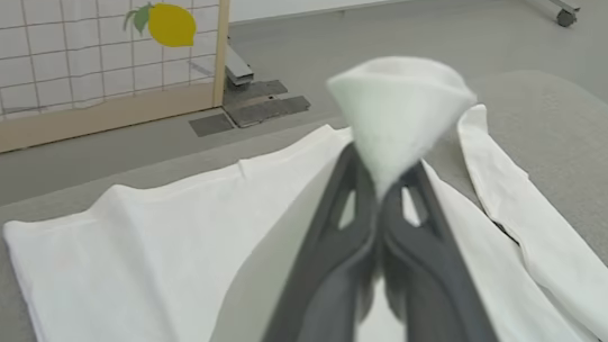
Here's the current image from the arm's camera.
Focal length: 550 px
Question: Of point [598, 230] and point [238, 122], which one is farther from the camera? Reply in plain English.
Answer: It would be point [238, 122].

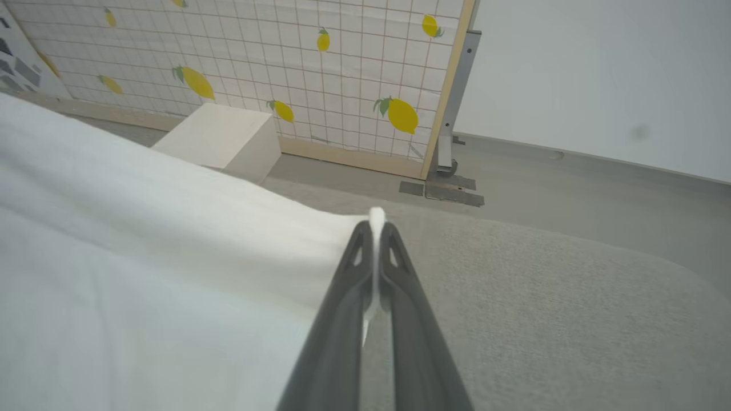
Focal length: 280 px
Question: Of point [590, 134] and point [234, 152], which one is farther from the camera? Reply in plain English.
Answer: It would be point [590, 134].

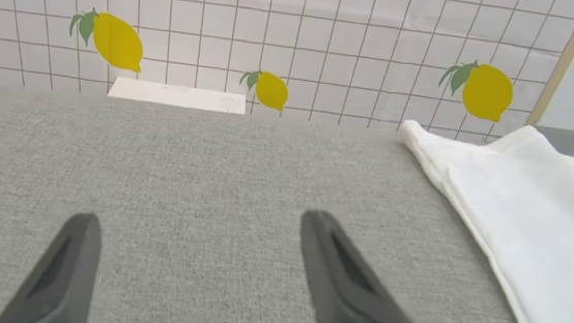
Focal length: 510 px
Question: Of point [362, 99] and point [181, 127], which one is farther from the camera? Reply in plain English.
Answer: It would be point [362, 99].

